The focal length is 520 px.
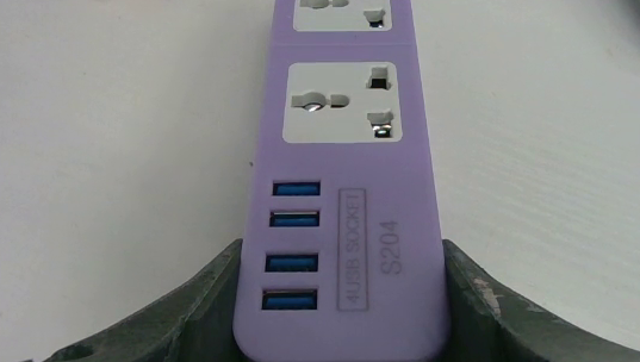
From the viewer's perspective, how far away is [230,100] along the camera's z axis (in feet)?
0.706

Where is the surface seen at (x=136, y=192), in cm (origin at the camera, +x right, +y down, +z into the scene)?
(-6.9, 0.4, 19.9)

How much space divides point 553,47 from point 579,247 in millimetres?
93

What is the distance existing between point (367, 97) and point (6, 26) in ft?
0.596

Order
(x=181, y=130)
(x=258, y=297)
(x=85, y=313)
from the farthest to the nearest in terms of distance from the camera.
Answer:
(x=181, y=130), (x=85, y=313), (x=258, y=297)

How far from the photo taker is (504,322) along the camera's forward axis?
0.085 m

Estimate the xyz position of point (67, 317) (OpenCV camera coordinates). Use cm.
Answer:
(-8.5, 4.6, 17.9)

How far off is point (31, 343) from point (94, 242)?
1.50 inches

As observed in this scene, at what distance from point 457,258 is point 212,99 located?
0.435 feet

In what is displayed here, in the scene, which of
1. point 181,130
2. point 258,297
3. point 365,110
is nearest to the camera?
point 258,297

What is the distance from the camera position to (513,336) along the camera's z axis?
78 millimetres

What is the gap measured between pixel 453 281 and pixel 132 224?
127 millimetres

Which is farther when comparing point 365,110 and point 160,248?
point 160,248

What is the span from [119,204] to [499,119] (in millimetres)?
152

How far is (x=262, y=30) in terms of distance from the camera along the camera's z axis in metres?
0.231

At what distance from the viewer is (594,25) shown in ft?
0.739

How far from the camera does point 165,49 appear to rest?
0.750 feet

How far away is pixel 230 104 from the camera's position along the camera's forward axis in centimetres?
21.4

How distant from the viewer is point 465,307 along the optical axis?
10.2 centimetres

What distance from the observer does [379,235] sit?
0.405 ft

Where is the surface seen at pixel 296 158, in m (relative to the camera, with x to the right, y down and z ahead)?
(-0.006, -0.006, 0.140)

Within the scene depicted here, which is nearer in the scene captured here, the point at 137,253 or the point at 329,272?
the point at 329,272

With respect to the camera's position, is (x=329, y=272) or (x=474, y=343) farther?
(x=329, y=272)
